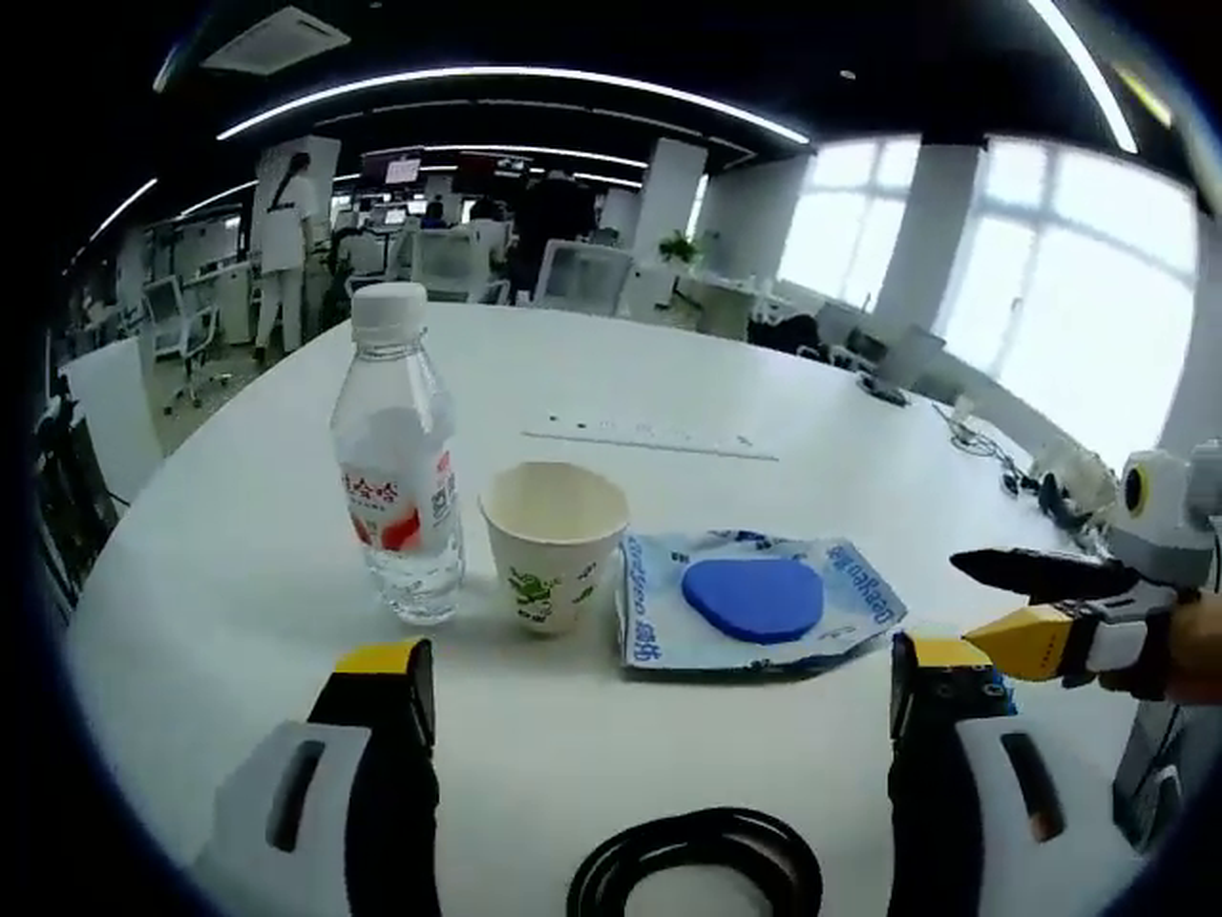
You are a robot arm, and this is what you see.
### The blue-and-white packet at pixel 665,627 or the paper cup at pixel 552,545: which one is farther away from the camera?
Farther: the blue-and-white packet

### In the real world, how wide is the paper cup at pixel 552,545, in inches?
I'd estimate 2.6 in.

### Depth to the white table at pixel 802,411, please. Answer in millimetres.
653 mm from the camera.

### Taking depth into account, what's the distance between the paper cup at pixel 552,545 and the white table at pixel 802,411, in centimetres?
58.4 cm or so.

